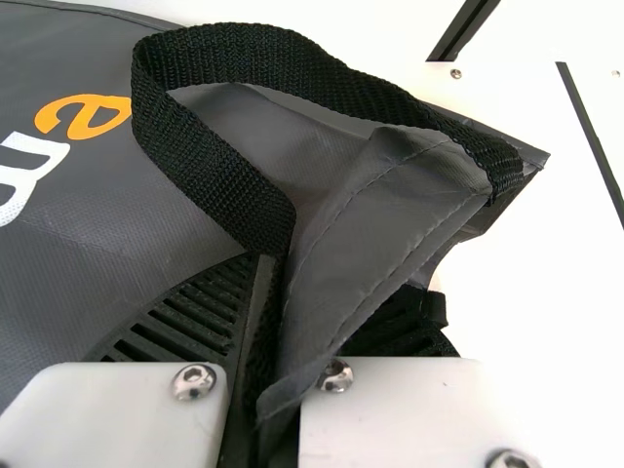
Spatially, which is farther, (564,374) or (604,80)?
(604,80)

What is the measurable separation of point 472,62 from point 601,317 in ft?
1.057

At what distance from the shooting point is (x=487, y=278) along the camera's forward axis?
0.381m

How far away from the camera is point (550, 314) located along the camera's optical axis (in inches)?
14.94

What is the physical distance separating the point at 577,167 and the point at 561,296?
6.52 inches

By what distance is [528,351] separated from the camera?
364 millimetres

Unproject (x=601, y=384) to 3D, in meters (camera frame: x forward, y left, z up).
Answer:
(0.363, -0.279, -0.151)

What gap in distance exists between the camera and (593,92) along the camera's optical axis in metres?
0.492

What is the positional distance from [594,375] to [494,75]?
0.351 meters

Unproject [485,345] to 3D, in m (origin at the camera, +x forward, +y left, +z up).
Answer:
(0.358, -0.164, -0.112)

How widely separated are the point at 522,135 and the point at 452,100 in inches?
3.62

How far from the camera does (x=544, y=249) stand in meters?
0.403

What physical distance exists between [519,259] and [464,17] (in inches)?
10.45

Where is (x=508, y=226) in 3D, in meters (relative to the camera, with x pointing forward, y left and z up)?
(0.405, -0.210, 0.001)

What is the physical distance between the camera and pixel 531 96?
469 mm

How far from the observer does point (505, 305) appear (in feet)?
1.230

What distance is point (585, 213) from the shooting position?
0.427 metres

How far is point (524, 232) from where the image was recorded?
0.405 m

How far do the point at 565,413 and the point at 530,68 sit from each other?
1.322 ft
